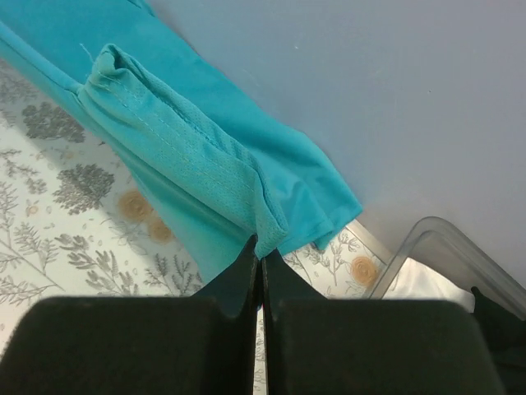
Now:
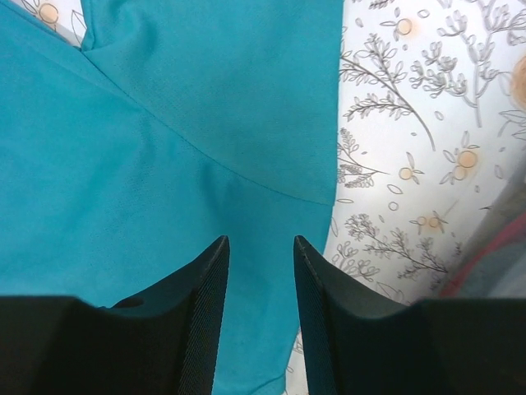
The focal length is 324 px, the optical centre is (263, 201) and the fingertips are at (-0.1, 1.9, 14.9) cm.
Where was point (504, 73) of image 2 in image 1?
[347, 262]
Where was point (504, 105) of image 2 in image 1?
[347, 278]
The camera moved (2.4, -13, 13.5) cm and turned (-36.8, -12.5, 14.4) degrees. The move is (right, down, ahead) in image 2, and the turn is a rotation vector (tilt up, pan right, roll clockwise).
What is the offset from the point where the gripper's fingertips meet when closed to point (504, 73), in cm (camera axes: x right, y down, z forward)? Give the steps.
Same point in image 1: (347, 262)
Lens distortion: small
With the camera's turn undone = (347, 262) rotated by (36.8, 12.5, -14.4) degrees = (432, -2)
Parallax in y = -2 - 73 = -75 px
Pixels from centre = -2 - 201 = -203 px
Depth = (focal length * move down - pixels from centre * move ahead) / parallax = (324 * (-13) - (-203) * 13.5) / (-75) = (-4212 - (-2740.5)) / (-75) = -1471.5 / (-75) = 19.6 cm
Right of the camera ~ 14.8 cm
Down from the camera ~ -7.8 cm
From the fingertips = (right, down, depth) - fingertips = (14.8, -7.8, 19.6) - (-0.1, 1.9, 14.9) = (14.9, -9.7, 4.7) cm
Would closing now pinch that exact spot? no
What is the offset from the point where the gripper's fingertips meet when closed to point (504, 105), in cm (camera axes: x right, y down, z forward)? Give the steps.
Same point in image 1: (347, 278)
Lens distortion: small
With the camera's turn undone = (347, 278) rotated by (36.8, 12.5, -14.4) degrees = (432, 19)
Parallax in y = 19 - 105 = -86 px
Pixels from centre = 19 - 201 = -182 px
Depth = (focal length * move down - pixels from centre * move ahead) / parallax = (324 * (-13) - (-182) * 13.5) / (-86) = (-4212 - (-2457)) / (-86) = -1755 / (-86) = 20.4 cm
Right of the camera ~ 15.4 cm
Down from the camera ~ -6.1 cm
From the fingertips = (right, down, depth) - fingertips = (15.4, -6.1, 20.4) - (-0.1, 1.9, 14.9) = (15.5, -8.0, 5.5) cm
Would closing now pinch that exact spot? no
